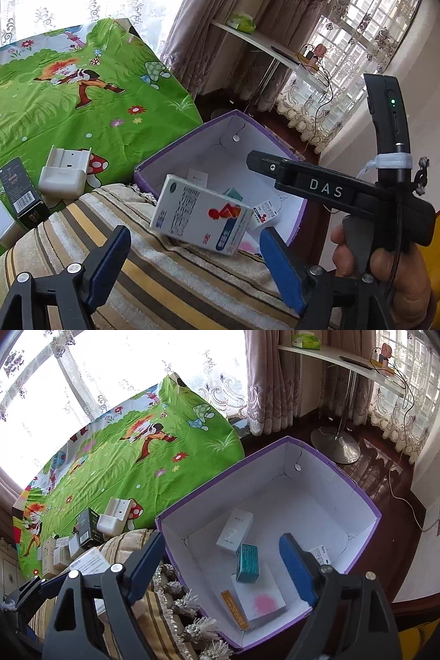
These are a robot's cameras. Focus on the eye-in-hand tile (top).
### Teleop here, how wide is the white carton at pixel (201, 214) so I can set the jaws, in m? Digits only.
0.042

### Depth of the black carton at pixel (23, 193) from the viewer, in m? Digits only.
0.162

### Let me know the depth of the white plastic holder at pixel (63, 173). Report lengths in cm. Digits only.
20.9

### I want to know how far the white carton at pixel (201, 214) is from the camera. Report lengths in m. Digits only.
0.140

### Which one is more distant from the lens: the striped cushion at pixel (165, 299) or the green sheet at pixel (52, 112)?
green sheet

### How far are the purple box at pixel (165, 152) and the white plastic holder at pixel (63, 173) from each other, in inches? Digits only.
6.2

